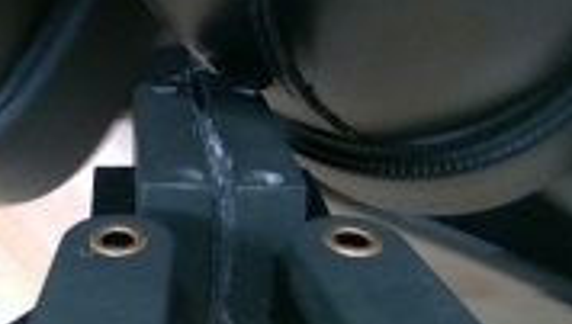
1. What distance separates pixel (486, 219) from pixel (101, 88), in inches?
5.3 inches
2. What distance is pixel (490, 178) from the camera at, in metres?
0.104 metres
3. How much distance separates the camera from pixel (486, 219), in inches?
9.5 inches
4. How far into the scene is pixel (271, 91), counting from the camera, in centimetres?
9.7 centimetres
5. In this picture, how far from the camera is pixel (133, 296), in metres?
0.065 metres
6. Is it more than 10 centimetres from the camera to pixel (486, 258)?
yes
